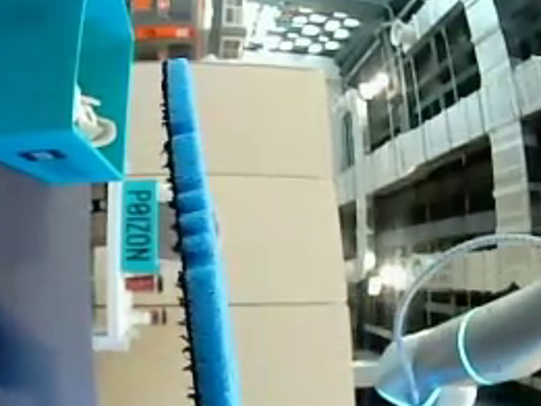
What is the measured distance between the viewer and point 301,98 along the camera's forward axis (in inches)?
111.37

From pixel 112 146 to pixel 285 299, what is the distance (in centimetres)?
180.2

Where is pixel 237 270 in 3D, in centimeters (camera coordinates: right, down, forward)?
(-18.3, 37.2, 240.2)

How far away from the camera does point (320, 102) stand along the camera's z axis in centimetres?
284.8

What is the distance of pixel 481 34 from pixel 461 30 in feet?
2.413

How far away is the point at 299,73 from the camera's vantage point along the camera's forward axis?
9.465ft

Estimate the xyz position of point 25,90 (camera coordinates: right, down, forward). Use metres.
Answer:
(-0.253, -0.134, 0.407)

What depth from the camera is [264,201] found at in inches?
100.83

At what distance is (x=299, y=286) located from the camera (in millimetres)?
2429

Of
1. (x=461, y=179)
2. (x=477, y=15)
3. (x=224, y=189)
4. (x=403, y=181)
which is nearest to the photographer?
(x=224, y=189)

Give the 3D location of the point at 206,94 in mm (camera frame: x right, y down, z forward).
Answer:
(-391, -700, 2710)

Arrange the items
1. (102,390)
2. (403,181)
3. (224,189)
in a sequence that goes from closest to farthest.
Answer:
1. (102,390)
2. (224,189)
3. (403,181)

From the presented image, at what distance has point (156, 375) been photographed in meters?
2.077

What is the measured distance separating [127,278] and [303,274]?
3.457 ft

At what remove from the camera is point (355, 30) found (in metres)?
7.858

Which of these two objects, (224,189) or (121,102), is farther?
(224,189)

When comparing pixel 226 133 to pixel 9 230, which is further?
pixel 226 133

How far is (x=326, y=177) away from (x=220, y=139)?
0.676m

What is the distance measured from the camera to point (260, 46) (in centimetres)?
781.8

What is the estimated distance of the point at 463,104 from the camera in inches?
224.61

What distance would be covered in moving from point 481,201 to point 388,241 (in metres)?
2.225

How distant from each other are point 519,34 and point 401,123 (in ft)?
9.323

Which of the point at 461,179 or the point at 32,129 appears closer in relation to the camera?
the point at 32,129
